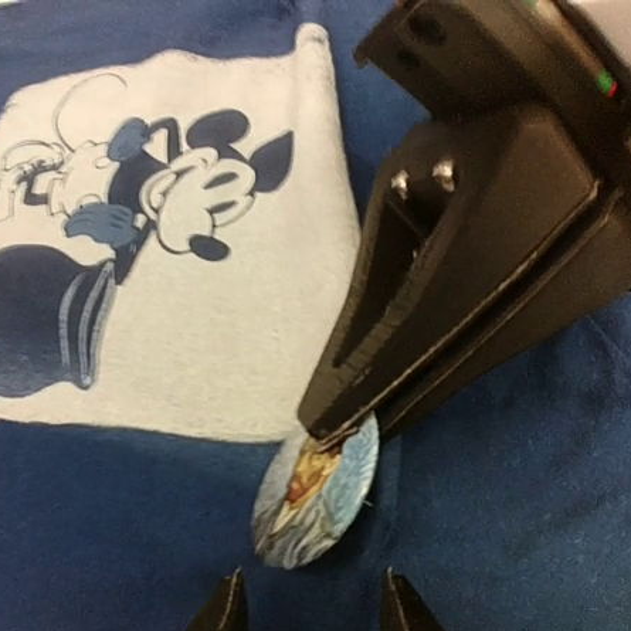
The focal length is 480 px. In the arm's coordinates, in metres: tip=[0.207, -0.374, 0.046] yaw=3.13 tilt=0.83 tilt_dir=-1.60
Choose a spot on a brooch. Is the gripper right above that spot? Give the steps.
Brooch: at (315, 491)
Spot straight below the gripper: (312, 587)
Error right in the picture ≈ 0.001 m
Error up in the picture ≈ 0.024 m
Picture right, in the arm's axes = (cos(yaw), sin(yaw)) = (cos(3.13), sin(3.13)) = (-1.000, 0.012)
Picture up, in the arm's axes = (-sin(yaw), cos(yaw)) = (-0.012, -1.000)
Move = error right × picture right + error up × picture up = 0.001 × (-1.000, 0.012) + 0.024 × (-0.012, -1.000) = (-0.001, -0.024) m
Goal = tip + move = (0.207, -0.374) + (-0.001, -0.024) = (0.206, -0.398) m
Length of the move = √((-0.001)² + (-0.024)²) = 0.024 m
Lined up (within 0.02 m)? 0.024 ≥ 0.02, so no
